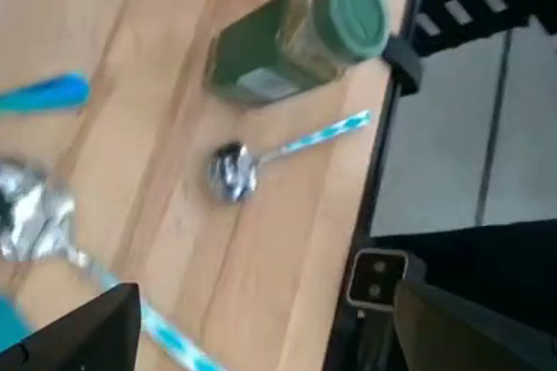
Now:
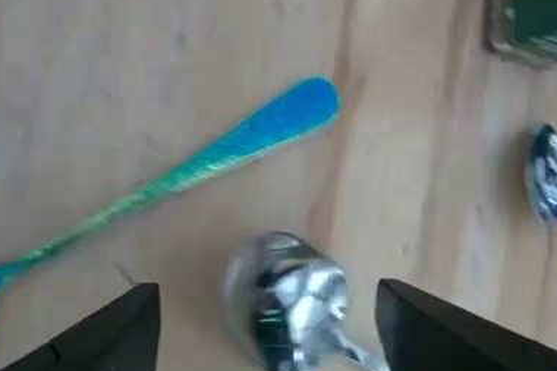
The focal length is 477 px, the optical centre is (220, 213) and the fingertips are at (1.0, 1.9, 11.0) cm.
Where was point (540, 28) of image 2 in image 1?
[228, 80]
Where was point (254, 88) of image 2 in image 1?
[32, 71]
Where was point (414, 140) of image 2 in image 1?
[143, 130]
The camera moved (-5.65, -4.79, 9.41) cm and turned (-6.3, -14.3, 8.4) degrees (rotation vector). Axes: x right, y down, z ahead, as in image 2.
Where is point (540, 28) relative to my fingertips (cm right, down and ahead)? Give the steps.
In image 1: (228, 80)
Lens distortion: small
Corrected for the turn = (228, 80) rotated by (6.3, 14.3, -8.4) degrees = (327, 7)
Parallax in x = 327 - 540 = -213 px
Pixels from centre = 327 - 220 = 107 px
Depth = (focal length × move right - pixels from centre × move ahead) / parallax = (477 × (-5.65) - 107 × 9.41) / (-213) = (-2695.05 - 1006.87) / (-213) = -3701.92 / (-213) = 17.4 cm
Right of the camera = (x - centre x) × depth / focal length = (540 - 220) × 17.4 / 477 = 11.7 cm
Down from the camera = (y - centre y) × depth / focal length = (28 - 213) × 17.4 / 477 = -6.7 cm
Offset = (right, down, depth) - fingertips = (11.7, -6.7, 17.4) - (1.0, 1.9, 11.0) = (10.7, -8.6, 6.4) cm
Would the fingertips close on that exact spot? no
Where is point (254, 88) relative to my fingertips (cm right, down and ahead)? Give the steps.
In image 1: (32, 71)
Lens distortion: small
Corrected for the turn = (32, 71) rotated by (6.3, 14.3, -8.4) degrees = (134, 44)
Parallax in x = 134 - 254 = -120 px
Pixels from centre = 134 - 220 = -86 px
Depth = (focal length × move right - pixels from centre × move ahead) / parallax = (477 × (-5.65) - (-86) × 9.41) / (-120) = (-2695.05 - (-809.26)) / (-120) = -1885.79 / (-120) = 15.7 cm
Right of the camera = (x - centre x) × depth / focal length = (254 - 220) × 15.7 / 477 = 1.1 cm
Down from the camera = (y - centre y) × depth / focal length = (88 - 213) × 15.7 / 477 = -4.1 cm
Offset = (right, down, depth) - fingertips = (1.1, -4.1, 15.7) - (1.0, 1.9, 11.0) = (0.1, -6.0, 4.7) cm
Would the fingertips close on that exact spot? no
